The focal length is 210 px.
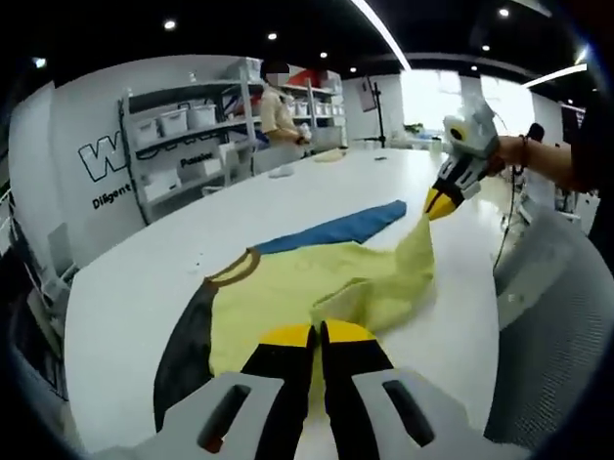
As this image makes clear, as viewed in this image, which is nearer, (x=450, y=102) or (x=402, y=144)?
(x=402, y=144)

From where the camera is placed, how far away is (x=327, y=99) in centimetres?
402.0

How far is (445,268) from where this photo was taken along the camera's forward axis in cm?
31.4

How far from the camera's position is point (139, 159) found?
5.663 feet

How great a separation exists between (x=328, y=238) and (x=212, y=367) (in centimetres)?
34.7

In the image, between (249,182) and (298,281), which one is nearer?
(298,281)

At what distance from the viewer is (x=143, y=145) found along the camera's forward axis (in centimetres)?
134.6

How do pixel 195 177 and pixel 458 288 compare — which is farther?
pixel 195 177

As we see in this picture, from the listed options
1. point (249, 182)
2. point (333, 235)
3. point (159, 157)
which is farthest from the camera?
point (159, 157)

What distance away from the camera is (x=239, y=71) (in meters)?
2.093

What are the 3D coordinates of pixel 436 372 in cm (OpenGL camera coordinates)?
(15.0, -16.6, -16.3)

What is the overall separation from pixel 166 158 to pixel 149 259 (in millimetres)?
2226

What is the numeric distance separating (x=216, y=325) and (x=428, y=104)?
596.4 centimetres

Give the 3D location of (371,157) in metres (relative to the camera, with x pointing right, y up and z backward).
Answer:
(0.454, 0.515, -1.367)

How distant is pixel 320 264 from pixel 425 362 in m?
0.256

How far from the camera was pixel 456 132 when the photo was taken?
0.211 metres

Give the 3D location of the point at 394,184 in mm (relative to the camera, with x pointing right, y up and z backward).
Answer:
(353, 186, -772)

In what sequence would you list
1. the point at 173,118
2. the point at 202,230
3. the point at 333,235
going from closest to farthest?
the point at 333,235 → the point at 202,230 → the point at 173,118

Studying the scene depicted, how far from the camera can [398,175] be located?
0.889 m

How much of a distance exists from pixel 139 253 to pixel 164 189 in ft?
5.087

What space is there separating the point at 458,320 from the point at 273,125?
1.656 m

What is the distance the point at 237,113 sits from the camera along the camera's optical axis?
7.714ft

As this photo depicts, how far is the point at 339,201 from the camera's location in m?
0.673
